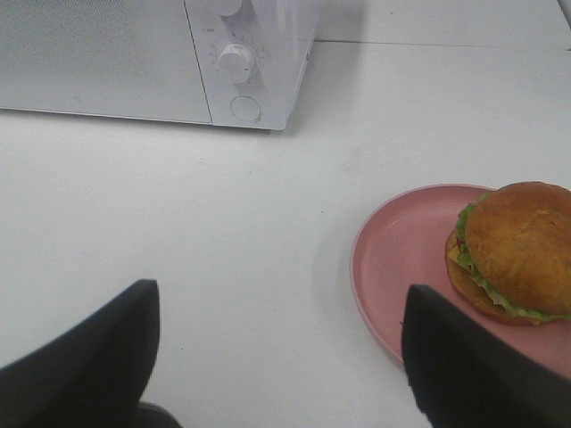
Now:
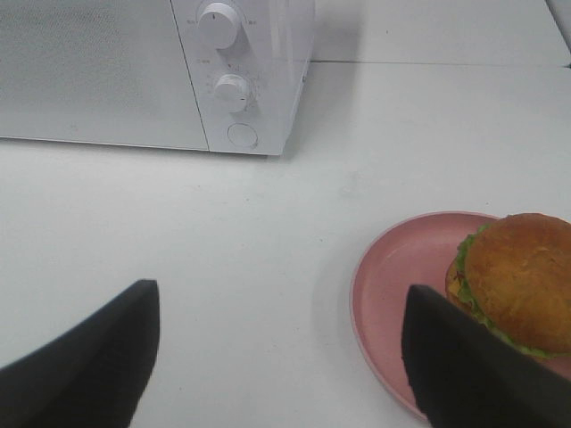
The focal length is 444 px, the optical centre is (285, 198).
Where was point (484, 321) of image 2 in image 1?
[483, 284]
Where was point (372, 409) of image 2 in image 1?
[370, 370]
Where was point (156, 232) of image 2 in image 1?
[159, 201]
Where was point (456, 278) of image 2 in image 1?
[455, 245]
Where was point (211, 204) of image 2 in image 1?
[214, 176]
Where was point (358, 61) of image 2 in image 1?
[361, 41]
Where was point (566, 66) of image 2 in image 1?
[568, 49]
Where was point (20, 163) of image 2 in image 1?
[23, 134]
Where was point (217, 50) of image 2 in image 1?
[222, 18]
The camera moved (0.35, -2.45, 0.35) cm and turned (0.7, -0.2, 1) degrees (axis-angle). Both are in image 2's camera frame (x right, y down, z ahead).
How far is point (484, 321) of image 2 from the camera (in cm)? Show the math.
Match in image 1: (483, 284)
Lens distortion: small
Without the rotation = (483, 284) rotated by (-0.7, 0.2, -1) degrees = (487, 286)
Shift in y = 286 − 321 = -35 px
Pixels from centre = 286 − 198 = 88 px
Depth = (focal length × move down − pixels from centre × move ahead) / shift = (444 × (-2.45) − 88 × 0.35) / (-35) = (-1087.8 − 30.8) / (-35) = -1118.6 / (-35) = 32.0 cm
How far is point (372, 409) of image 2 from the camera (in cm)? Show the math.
Match in image 1: (370, 370)
Lens distortion: small
Without the rotation = (370, 370) rotated by (-0.7, 0.2, -1) degrees = (375, 375)
Shift in y = 375 − 409 = -34 px
Pixels from centre = 375 − 198 = 177 px
Depth = (focal length × move down − pixels from centre × move ahead) / shift = (444 × (-2.45) − 177 × 0.35) / (-34) = (-1087.8 − 61.95) / (-34) = -1149.75 / (-34) = 33.8 cm
